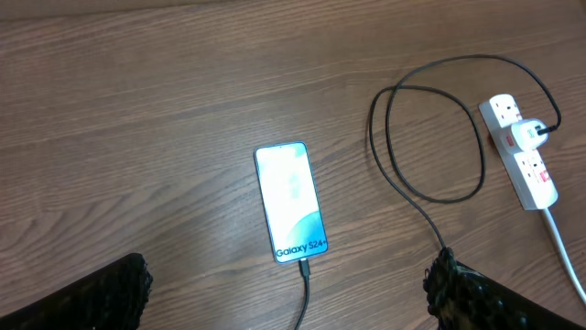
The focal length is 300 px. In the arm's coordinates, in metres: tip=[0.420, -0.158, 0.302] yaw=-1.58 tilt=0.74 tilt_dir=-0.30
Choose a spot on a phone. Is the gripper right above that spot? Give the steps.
Phone: at (284, 166)
Spot straight below the gripper: (231, 246)
Gap right in the image ≈ 0.065 m
Gap up in the image ≈ 0.110 m
Image right, in the arm's axes = (cos(yaw), sin(yaw)) = (cos(-1.58), sin(-1.58)) = (-0.009, -1.000)
Image up, in the arm's axes = (-sin(yaw), cos(yaw)) = (1.000, -0.009)
Move = gap right × image right + gap up × image up = 0.065 × (-0.009, -1.000) + 0.110 × (1.000, -0.009) = (0.109, -0.066) m
Goal = tip + move = (0.420, -0.158) + (0.109, -0.066) = (0.529, -0.224) m
Distance to move = √(0.109² + (-0.066)²) = 0.127 m
Lined up (within 0.02 m)? 0.127 ≥ 0.02, so no
